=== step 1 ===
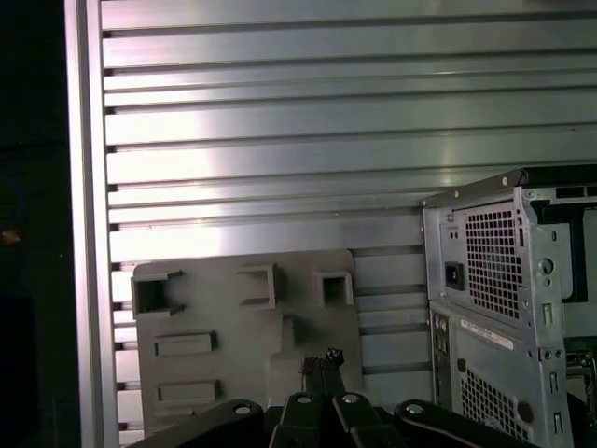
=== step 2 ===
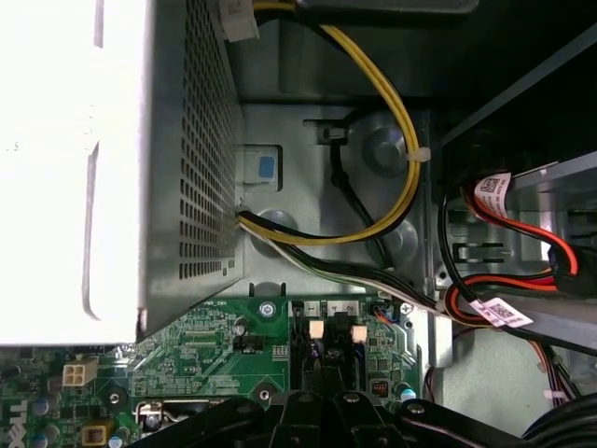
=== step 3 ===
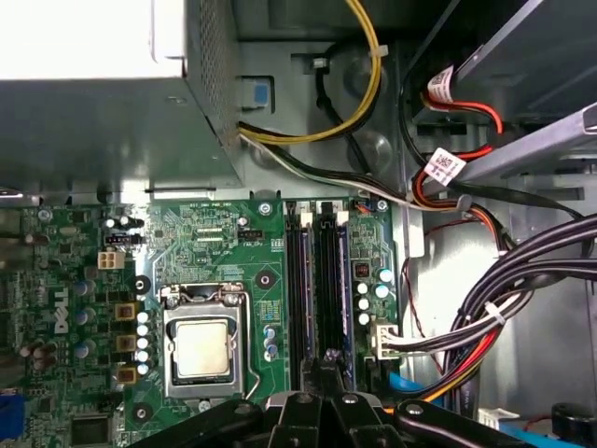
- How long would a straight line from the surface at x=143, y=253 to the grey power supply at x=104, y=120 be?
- Roughly 4.9in in a straight line.
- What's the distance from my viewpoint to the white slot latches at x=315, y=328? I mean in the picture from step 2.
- 6.9in or so.
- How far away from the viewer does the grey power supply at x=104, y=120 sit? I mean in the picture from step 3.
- The grey power supply at x=104, y=120 sits about 4.5in away.
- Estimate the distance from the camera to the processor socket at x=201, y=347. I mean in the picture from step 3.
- It's 8.5in away.
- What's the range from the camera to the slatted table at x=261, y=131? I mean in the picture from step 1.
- It's 14.8in away.
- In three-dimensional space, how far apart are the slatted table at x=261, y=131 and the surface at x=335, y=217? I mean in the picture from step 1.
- I get 4.5in.
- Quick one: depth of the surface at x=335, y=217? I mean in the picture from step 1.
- I'd estimate 14.8in.
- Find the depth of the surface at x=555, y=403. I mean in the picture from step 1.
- It's 8.0in away.
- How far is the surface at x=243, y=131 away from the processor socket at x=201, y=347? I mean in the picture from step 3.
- 5.1in or so.
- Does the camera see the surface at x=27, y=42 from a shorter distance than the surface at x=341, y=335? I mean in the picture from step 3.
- Yes.
